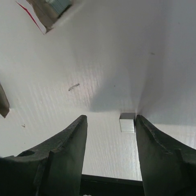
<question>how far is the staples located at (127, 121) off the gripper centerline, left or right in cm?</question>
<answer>right by 1.4</answer>
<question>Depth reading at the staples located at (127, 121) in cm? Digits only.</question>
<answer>15.1</answer>
